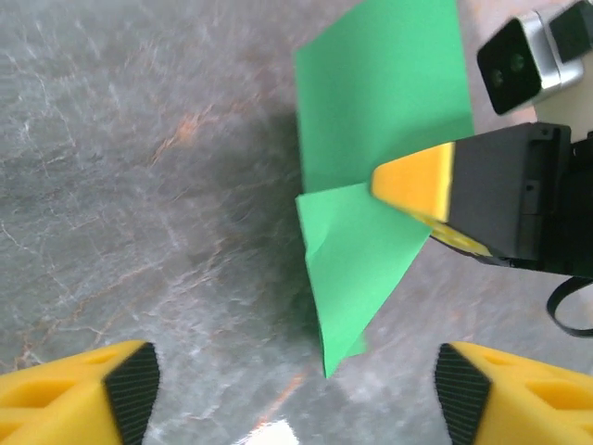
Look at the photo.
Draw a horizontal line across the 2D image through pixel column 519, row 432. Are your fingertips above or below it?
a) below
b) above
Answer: b)
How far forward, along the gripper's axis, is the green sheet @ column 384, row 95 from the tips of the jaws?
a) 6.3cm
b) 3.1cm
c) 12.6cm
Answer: c)
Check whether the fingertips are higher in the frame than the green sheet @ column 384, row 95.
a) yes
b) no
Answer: b)
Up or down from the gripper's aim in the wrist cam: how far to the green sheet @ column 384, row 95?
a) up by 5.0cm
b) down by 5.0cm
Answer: a)
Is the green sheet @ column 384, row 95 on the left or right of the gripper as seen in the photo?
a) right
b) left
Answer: a)
